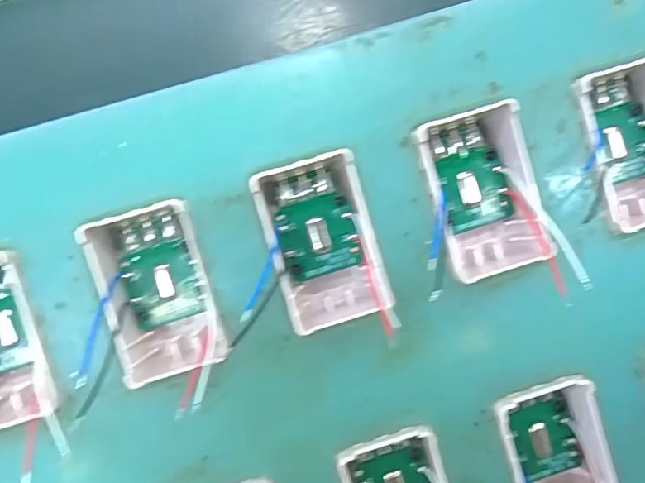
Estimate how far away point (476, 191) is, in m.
0.092
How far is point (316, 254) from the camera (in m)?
0.089
